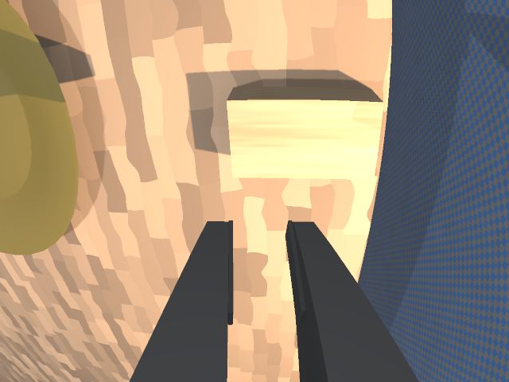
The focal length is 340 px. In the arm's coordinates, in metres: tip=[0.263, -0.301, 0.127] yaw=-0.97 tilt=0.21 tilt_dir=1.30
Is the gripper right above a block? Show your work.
Block: pixel (304, 132)
Going straight down, the gripper lands at: (268, 135)
Offset right in the image ≈ 0.018 m
Offset up in the image ≈ 0.003 m
Image right, in the arm's axes = (cos(yaw), sin(yaw)) = (cos(-0.97), sin(-0.97)) = (0.565, -0.825)
Image up, in the arm's axes = (-sin(yaw), cos(yaw)) = (0.825, 0.565)
Move = offset right × image right + offset up × image up = 0.018 × (0.565, -0.825) + 0.003 × (0.825, 0.565) = (0.013, -0.013) m
New position = tip + move = (0.263, -0.301) + (0.013, -0.013) = (0.276, -0.314) m
Distance to move = √(0.013² + (-0.013)²) = 0.018 m
Lined up (within 0.02 m)? 0.018 < 0.02, so yes
